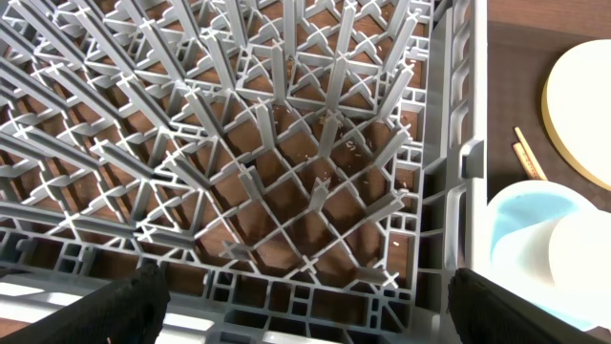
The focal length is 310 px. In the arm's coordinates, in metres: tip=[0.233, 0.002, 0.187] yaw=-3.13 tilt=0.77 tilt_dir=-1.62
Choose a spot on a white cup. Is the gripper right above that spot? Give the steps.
White cup: pixel (582, 258)
Where the gripper would land: (294, 275)
Error right in the image: about 0.190 m
Error up in the image: about 0.012 m
Image right, in the arm's axes = (cos(yaw), sin(yaw)) = (cos(-3.13), sin(-3.13)) = (-1.000, -0.012)
Image up, in the arm's axes = (-sin(yaw), cos(yaw)) = (0.012, -1.000)
Move = error right * image right + error up * image up = 0.190 * (-1.000, -0.012) + 0.012 * (0.012, -1.000) = (-0.190, -0.014) m
New position = tip + move = (0.233, 0.002) + (-0.190, -0.014) = (0.043, -0.012) m
Distance to move = sqrt((-0.190)^2 + (-0.014)^2) = 0.191 m
Lined up (within 0.02 m)? 0.191 >= 0.02, so no
